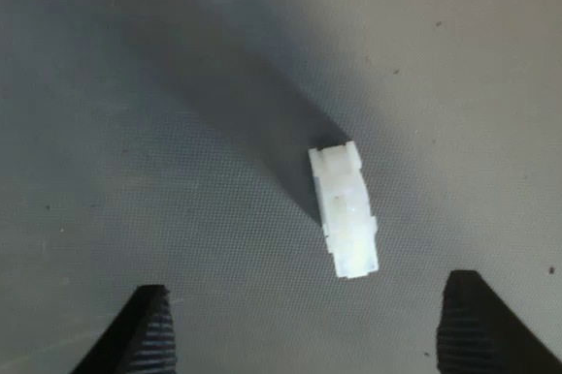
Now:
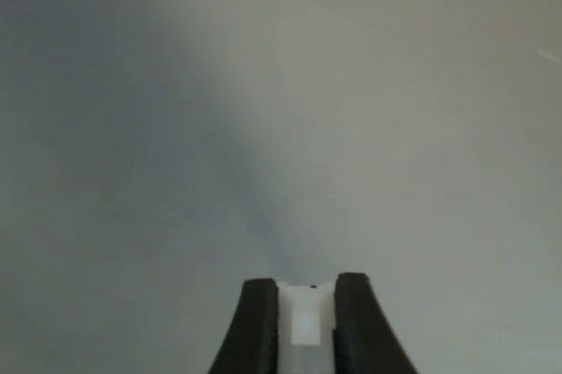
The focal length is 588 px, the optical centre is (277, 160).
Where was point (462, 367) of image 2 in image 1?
[288, 268]
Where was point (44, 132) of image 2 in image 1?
out of view
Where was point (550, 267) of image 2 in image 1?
[403, 91]
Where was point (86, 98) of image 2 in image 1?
out of view
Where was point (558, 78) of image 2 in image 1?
out of view
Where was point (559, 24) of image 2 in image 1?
out of view
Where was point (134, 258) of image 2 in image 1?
out of view
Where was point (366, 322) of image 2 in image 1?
on the gripper
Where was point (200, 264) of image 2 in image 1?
out of view
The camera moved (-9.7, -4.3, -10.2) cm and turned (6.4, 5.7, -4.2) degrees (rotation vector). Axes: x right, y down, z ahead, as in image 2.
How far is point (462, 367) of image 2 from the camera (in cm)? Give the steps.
Match in image 1: (288, 268)
Lens distortion: small
Corrected for the turn = (288, 268) rotated by (-6.4, -5.7, 4.2) degrees = (218, 337)
Shift in x = 218 − 462 = -244 px
Pixels from centre = 218 − 277 = -59 px
Depth = (focal length × move right − pixels from centre × move ahead) / shift = (588 × (-9.7) − (-59) × (-10.2)) / (-244) = (-5703.6 − 601.8) / (-244) = -6305.4 / (-244) = 25.8 cm
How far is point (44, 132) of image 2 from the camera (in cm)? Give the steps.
Match in image 1: out of view, so can't triangulate
Depth by eye ≈ 21.3 cm
